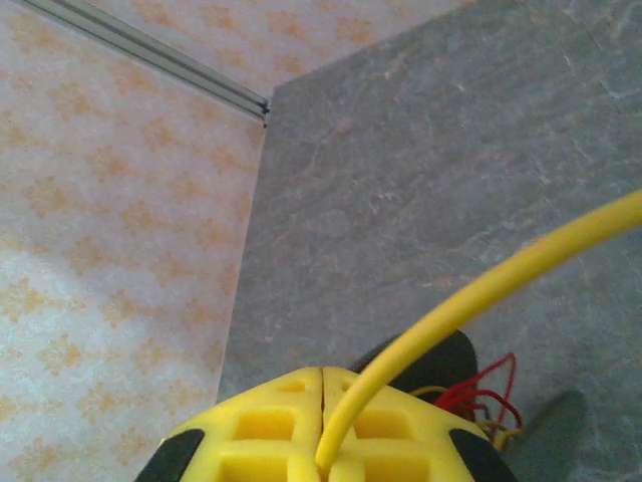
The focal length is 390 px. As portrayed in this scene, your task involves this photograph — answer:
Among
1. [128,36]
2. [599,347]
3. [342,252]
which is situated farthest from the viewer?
[128,36]

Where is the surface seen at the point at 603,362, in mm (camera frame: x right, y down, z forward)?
(202, 90, 281)

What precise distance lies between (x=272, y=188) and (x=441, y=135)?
11.99 inches

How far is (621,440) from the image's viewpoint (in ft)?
0.87

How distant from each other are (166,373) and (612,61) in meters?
0.71

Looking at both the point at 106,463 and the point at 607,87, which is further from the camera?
the point at 106,463

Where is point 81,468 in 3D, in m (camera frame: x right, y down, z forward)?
(-0.359, 0.340, 0.573)

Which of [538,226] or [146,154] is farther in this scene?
[146,154]

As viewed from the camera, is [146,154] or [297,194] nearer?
[297,194]

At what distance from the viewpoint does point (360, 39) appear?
1.740 ft

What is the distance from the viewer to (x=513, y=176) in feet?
1.17

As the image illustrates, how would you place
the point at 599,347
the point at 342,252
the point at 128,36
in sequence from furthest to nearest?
the point at 128,36 → the point at 342,252 → the point at 599,347

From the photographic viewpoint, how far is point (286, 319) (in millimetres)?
549

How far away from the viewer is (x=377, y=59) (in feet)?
1.70

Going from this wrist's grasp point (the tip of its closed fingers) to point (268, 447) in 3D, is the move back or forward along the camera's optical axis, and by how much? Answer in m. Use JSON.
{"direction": "back", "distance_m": 0.033}

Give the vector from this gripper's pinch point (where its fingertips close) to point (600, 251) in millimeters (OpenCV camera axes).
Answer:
(210, -25, 203)

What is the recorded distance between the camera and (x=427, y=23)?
46.9cm

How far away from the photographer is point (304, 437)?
62mm

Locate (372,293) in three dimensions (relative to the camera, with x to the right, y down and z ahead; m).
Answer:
(0.054, 0.064, 0.447)

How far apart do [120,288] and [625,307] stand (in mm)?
627

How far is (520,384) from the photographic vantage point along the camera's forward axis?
0.32 m

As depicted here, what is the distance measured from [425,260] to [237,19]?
41.3 cm

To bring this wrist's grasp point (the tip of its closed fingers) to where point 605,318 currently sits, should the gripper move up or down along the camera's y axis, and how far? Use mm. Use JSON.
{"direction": "down", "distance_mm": 25}

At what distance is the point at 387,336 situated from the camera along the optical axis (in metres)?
0.42

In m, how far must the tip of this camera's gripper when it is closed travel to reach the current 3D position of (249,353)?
0.53

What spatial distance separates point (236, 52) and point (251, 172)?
22.3cm

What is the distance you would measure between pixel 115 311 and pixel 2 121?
30.0 centimetres
